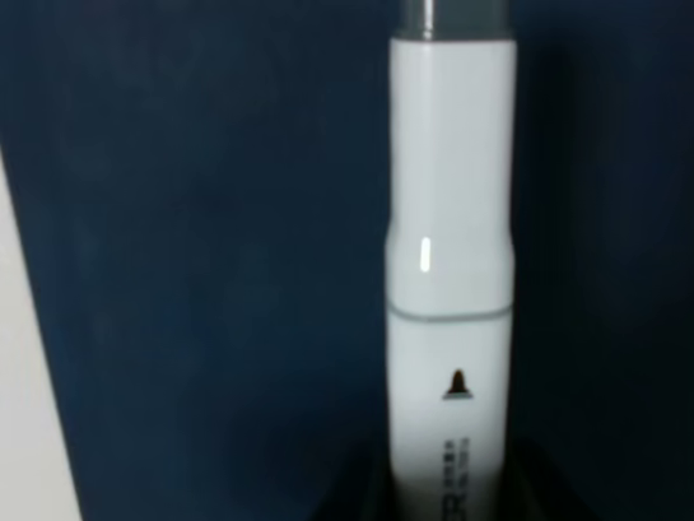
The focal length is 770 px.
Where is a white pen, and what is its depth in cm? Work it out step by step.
Location: (448, 251)
Edges: (387, 305), (512, 306)
Apparent size = sqrt((512 - 387)^2 + (306 - 305)^2) = 125 px
True size: about 1.5 cm
Distance from the camera = focal length * true size / apparent size = 770 * 1.5 / 125 = 9.2 cm
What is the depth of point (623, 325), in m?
0.163
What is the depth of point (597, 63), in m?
0.146
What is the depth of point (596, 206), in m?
0.155
